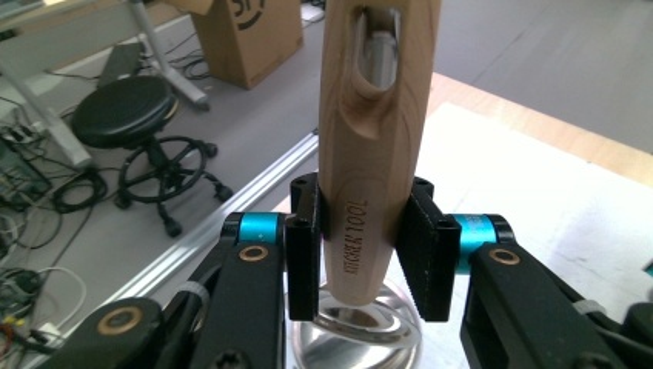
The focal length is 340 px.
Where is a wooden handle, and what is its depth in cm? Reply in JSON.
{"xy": [354, 152], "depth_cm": 8.1}
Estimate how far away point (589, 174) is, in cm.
51.7
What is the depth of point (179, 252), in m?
1.156
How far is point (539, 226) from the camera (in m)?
0.463
